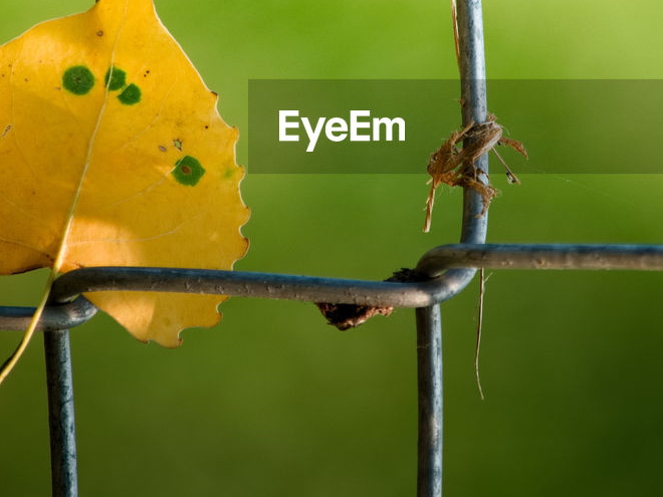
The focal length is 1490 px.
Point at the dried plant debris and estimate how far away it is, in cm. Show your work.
Position in the image: (465, 163)
Edges: (423, 218), (503, 129)
Size in pixels = √((503 - 423)² + (218 - 129)²) = 120 px
Real size ≈ 1.6 cm
Distance from the camera = focal length × real size / size in pixels = 1490 × 1.6 / 120 = 19.9 cm
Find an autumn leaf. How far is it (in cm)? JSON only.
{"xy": [81, 163], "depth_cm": 21.4}
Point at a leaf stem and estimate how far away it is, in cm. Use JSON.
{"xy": [3, 371], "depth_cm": 20.1}
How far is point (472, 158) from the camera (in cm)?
20.5
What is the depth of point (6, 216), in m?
0.216
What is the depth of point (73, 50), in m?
0.208
